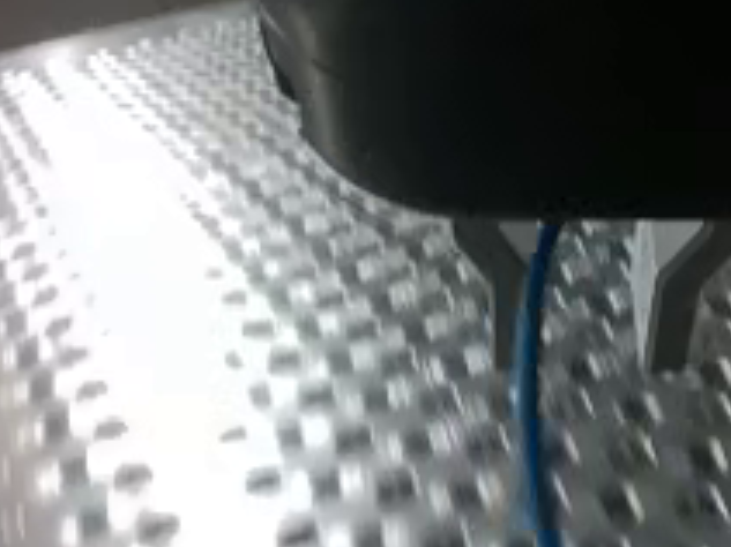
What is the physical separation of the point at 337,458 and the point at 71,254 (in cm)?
15.2

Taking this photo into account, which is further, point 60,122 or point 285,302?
point 60,122

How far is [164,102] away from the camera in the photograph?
0.469 metres

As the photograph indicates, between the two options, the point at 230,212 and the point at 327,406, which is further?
the point at 230,212

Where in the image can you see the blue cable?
(535, 451)

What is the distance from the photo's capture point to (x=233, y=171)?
0.374m

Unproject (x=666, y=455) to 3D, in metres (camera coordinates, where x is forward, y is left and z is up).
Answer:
(0.190, -0.056, -0.034)

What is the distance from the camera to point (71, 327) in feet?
0.940

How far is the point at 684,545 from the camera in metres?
0.169

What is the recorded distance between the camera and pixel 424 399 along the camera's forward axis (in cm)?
22.4

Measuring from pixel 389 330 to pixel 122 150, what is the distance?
0.199 meters

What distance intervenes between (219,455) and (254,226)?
11.7 cm

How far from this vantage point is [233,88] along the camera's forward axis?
0.470 m

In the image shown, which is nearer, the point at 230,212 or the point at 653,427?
the point at 653,427

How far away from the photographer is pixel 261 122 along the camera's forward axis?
1.375ft

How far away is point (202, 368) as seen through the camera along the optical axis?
0.255 meters

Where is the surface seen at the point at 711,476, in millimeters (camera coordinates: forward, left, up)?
(183, -62, -37)

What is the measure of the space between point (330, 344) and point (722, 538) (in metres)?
0.112
